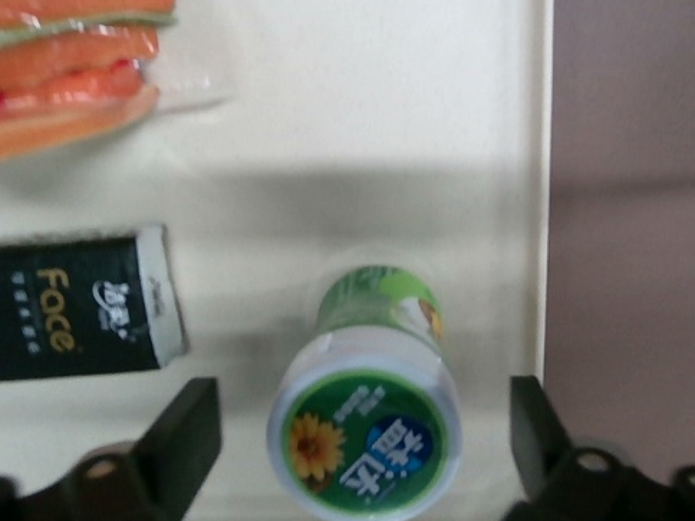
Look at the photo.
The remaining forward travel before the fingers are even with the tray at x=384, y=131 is 7.1 cm.
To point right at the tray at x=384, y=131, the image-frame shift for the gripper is up.
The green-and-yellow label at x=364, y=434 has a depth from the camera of 14.9 cm.
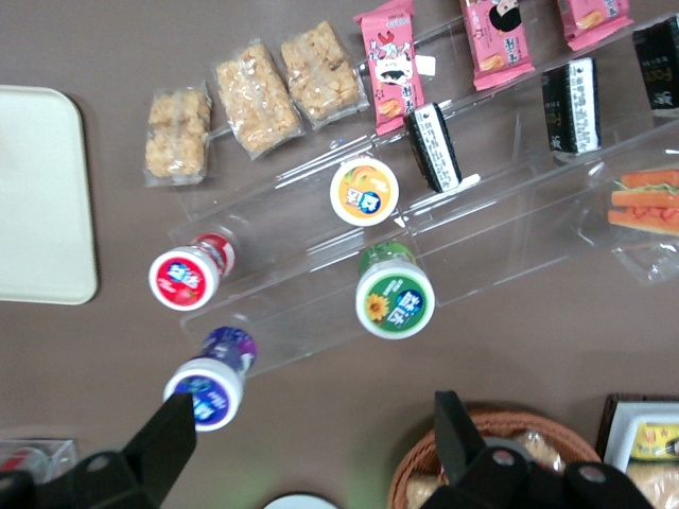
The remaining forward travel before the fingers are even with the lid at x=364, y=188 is 18.2 cm.
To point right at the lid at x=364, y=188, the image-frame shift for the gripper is up.
